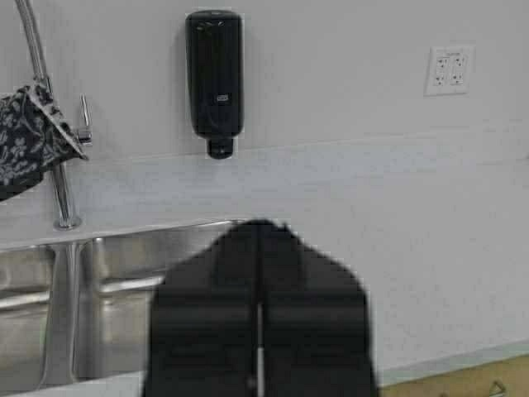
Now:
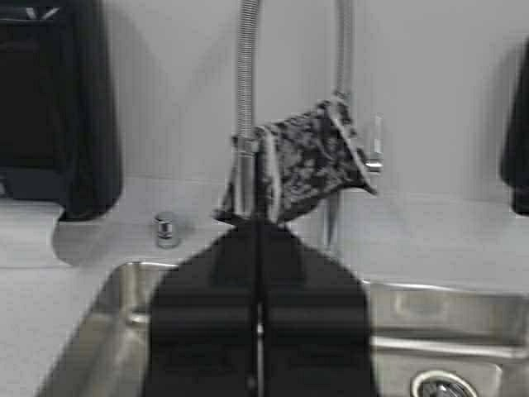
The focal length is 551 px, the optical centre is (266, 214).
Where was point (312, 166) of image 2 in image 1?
[23, 144]
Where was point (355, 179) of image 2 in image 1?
[71, 150]
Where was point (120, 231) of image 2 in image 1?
out of view
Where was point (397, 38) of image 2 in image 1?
[81, 25]
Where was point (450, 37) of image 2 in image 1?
[126, 21]
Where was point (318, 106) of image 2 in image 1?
[17, 91]
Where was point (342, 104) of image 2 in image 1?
[40, 87]
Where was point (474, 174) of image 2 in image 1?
[178, 132]
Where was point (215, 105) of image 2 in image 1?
out of view
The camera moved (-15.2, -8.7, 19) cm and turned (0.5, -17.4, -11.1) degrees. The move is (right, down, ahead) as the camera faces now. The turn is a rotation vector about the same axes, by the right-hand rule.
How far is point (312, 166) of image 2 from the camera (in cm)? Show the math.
Match in image 1: (23, 144)
Lens distortion: small
Corrected for the turn = (23, 144) rotated by (-0.5, 17.4, 11.1) degrees = (219, 127)
Shift in x = 219 - 312 = -93 px
Pixels from centre = 219 - 266 = -47 px
Depth = (focal length × move right - pixels from centre × move ahead) / shift = (551 × (-15.2) - (-47) × 19) / (-93) = (-8375.2 - (-893)) / (-93) = -7482.2 / (-93) = 80.5 cm
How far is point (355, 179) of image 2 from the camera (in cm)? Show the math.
Match in image 1: (71, 150)
Lens distortion: small
Corrected for the turn = (71, 150) rotated by (-0.5, 17.4, 11.1) degrees = (259, 139)
Shift in x = 259 - 355 = -96 px
Pixels from centre = 259 - 266 = -7 px
Depth = (focal length × move right - pixels from centre × move ahead) / shift = (551 × (-15.2) - (-7) × 19) / (-96) = (-8375.2 - (-133)) / (-96) = -8242.2 / (-96) = 85.9 cm
